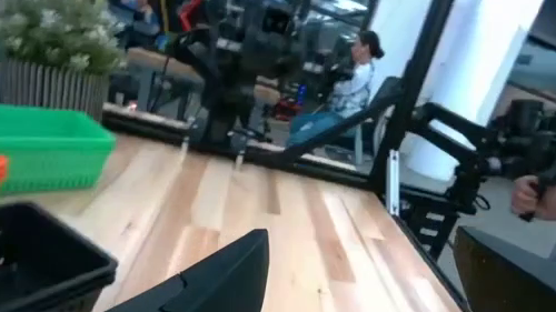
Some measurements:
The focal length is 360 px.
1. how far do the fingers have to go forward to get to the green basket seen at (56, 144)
297 millimetres ahead.
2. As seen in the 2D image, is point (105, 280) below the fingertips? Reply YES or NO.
YES.
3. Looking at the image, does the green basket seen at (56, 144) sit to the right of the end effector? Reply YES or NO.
NO
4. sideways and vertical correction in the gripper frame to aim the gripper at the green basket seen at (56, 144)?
Move 320 millimetres left and 44 millimetres down.
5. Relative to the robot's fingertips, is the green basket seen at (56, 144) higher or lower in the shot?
The green basket seen at (56, 144) is higher in the shot.
